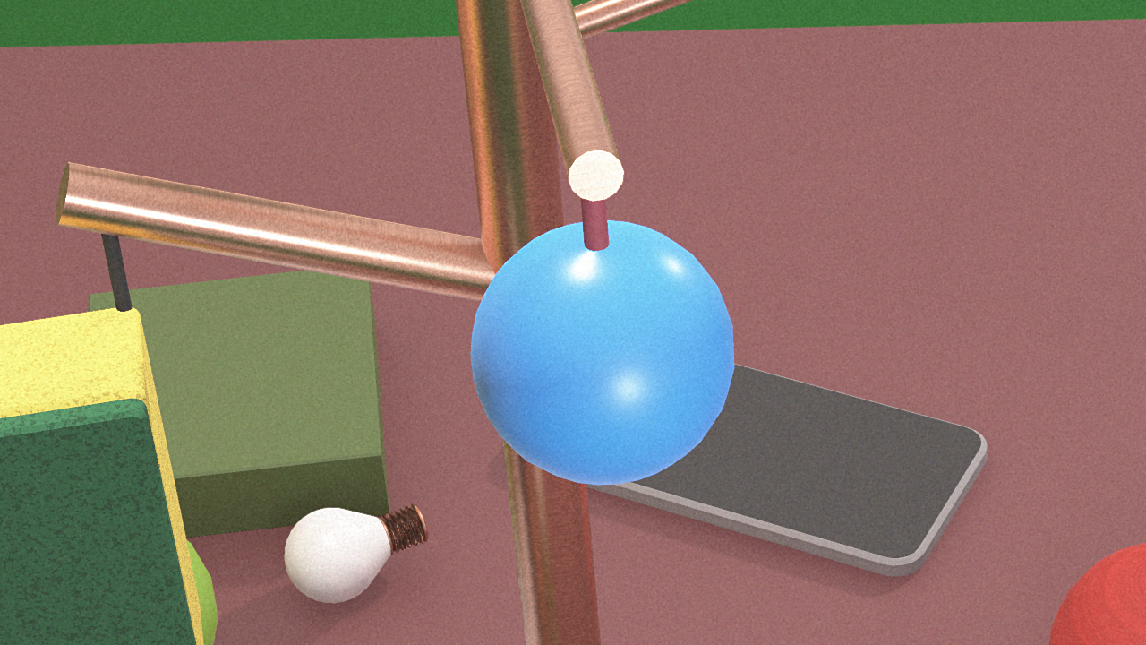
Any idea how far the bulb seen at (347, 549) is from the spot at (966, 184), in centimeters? ~31.4 cm.
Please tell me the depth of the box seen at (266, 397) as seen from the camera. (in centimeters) ~110.8 cm.
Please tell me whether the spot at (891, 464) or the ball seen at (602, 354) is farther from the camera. The spot at (891, 464).
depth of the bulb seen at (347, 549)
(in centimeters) ~104.7 cm.
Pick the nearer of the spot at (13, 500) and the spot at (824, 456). The spot at (13, 500).
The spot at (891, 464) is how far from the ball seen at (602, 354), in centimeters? ~63.9 cm.
